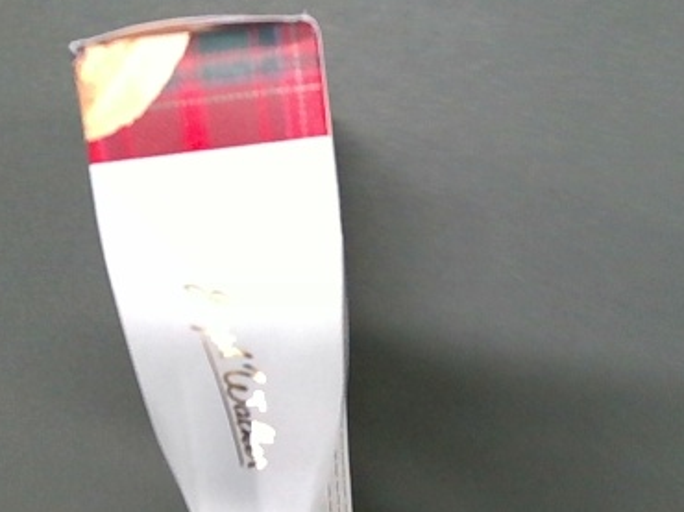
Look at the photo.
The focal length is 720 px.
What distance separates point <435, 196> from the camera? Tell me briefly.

Close to 8.3 inches.

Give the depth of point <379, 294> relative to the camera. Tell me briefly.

Close to 8.4 inches.

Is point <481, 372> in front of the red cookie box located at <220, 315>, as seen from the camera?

No

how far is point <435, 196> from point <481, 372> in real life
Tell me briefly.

About 2.1 inches apart.

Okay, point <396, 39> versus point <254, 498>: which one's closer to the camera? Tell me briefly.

Point <254, 498>, by the look of it.

